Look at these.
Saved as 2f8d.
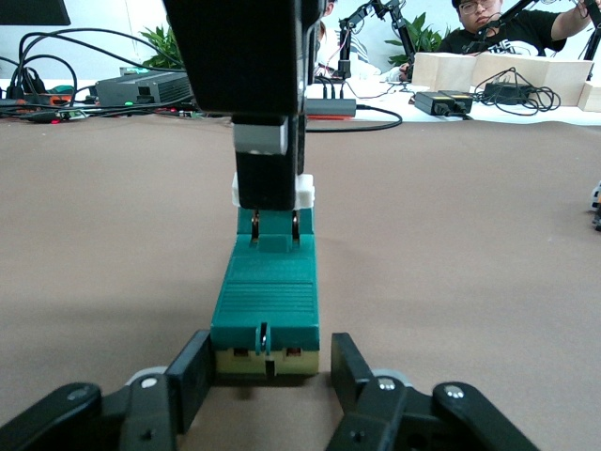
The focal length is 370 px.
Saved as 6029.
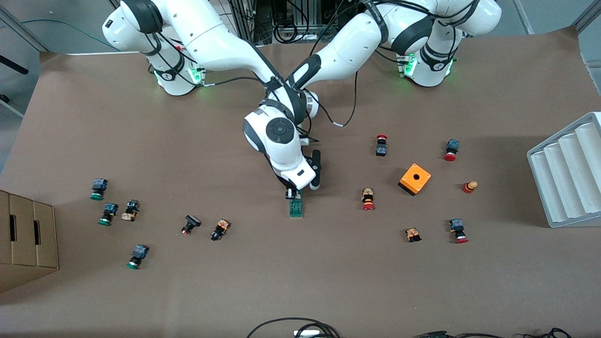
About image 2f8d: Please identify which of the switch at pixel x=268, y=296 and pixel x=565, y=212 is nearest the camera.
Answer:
the switch at pixel x=268, y=296
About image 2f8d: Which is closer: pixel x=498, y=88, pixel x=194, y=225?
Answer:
pixel x=194, y=225
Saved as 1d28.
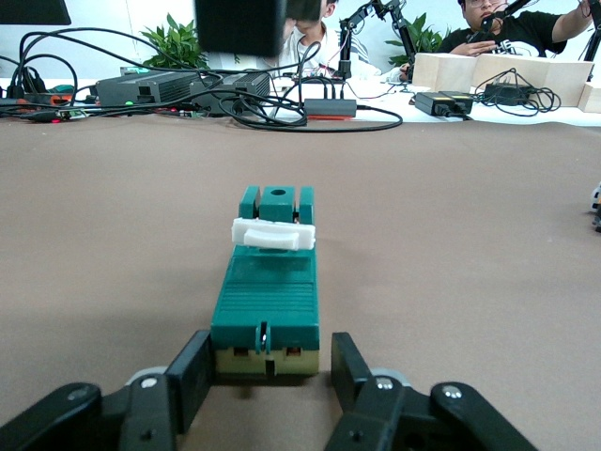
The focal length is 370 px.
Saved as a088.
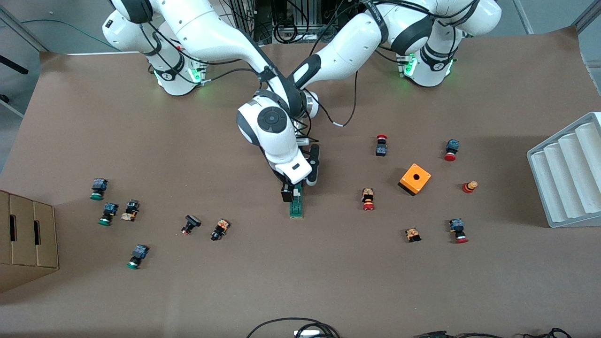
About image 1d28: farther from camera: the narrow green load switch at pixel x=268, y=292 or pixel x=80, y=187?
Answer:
pixel x=80, y=187
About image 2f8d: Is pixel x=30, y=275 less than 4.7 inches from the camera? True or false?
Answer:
false
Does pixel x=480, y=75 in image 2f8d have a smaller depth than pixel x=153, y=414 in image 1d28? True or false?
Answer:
false
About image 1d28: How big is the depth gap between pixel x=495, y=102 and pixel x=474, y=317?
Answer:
24.4 inches
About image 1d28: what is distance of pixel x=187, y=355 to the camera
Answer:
4.8 inches
